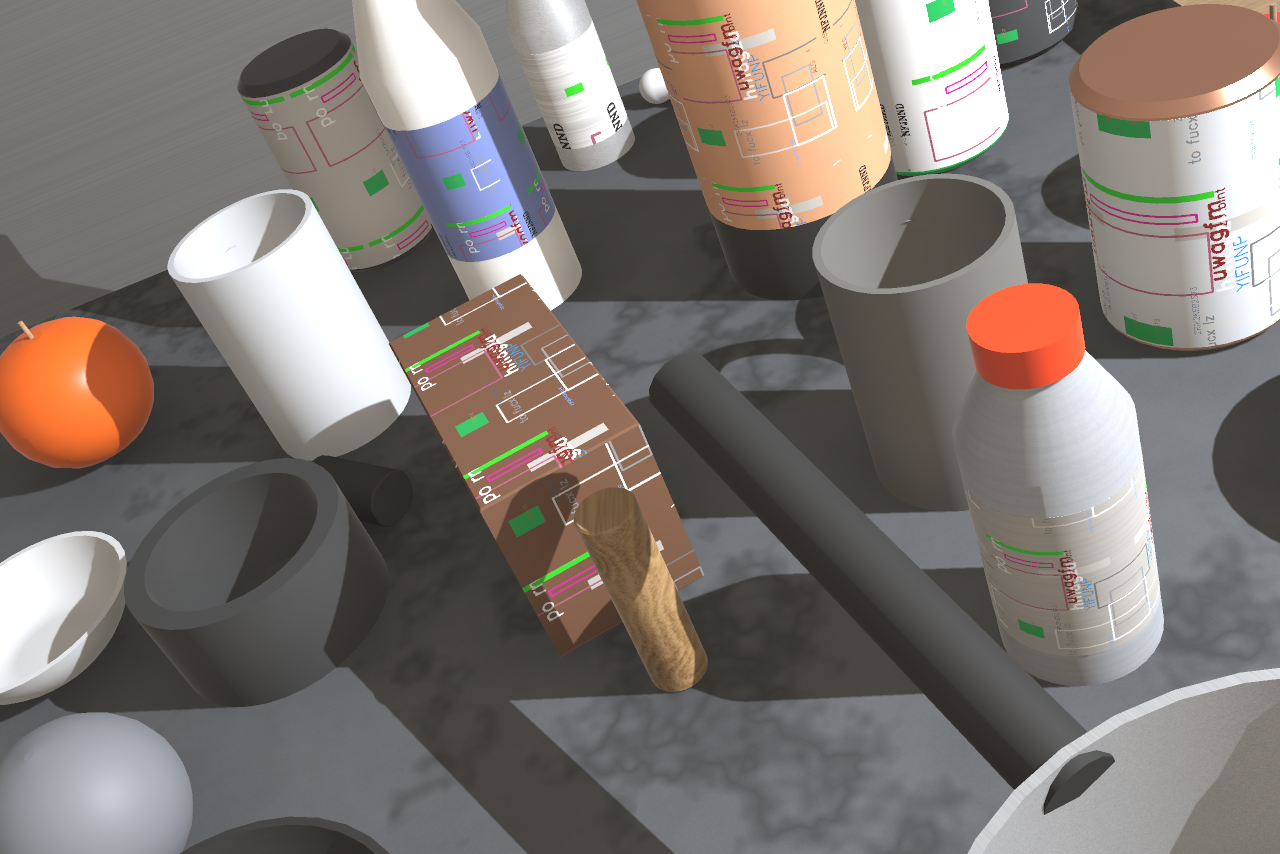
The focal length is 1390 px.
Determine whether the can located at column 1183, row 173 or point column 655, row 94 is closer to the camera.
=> can located at column 1183, row 173
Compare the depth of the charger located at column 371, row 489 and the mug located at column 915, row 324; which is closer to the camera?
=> mug
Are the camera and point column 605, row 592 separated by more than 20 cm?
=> Yep
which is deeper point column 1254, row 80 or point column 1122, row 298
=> point column 1122, row 298
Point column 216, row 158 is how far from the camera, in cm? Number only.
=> 105.1
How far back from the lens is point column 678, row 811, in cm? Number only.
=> 45.3
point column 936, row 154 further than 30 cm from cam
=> Yep
